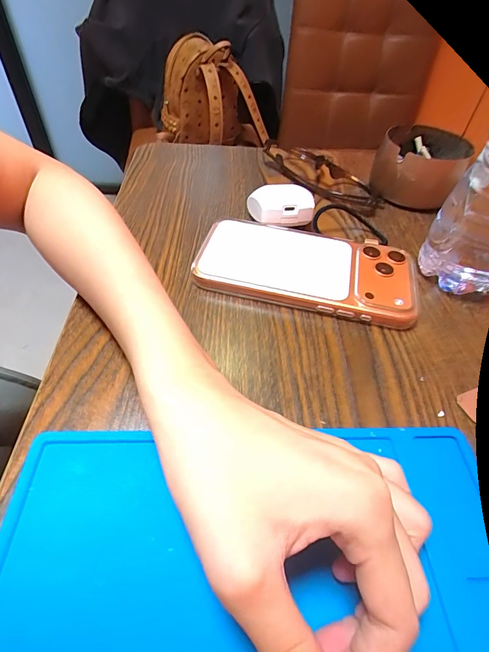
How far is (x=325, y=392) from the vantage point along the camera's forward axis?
0.714 ft

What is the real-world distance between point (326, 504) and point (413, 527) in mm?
55

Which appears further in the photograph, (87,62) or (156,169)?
(87,62)

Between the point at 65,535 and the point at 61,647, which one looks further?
the point at 65,535

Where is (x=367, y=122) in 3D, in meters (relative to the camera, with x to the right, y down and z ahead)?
(0.397, -0.660, 1.174)

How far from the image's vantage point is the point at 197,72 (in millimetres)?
897

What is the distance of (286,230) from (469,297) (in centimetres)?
15.3

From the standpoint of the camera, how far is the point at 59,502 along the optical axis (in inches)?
6.67

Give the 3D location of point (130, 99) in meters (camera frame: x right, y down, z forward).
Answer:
(-0.359, -0.714, 1.140)

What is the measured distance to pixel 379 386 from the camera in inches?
8.70

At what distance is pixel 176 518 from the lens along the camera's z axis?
6.49 inches

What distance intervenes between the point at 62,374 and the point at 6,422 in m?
0.245

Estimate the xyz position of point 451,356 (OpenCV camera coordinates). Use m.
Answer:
(0.137, 0.020, 0.239)

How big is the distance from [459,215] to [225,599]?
271 millimetres

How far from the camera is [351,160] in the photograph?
0.440 metres

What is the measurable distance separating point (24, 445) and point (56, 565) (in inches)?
2.43

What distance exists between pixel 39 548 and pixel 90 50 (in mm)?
1326

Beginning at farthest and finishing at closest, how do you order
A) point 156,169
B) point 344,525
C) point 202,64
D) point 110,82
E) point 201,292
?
point 110,82 → point 202,64 → point 156,169 → point 201,292 → point 344,525

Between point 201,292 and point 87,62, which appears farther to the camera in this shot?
point 87,62

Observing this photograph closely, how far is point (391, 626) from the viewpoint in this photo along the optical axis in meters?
0.117

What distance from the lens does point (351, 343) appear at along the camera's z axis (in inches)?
9.56

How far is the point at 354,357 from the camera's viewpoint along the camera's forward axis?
235 mm

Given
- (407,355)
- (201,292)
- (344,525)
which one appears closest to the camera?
(344,525)
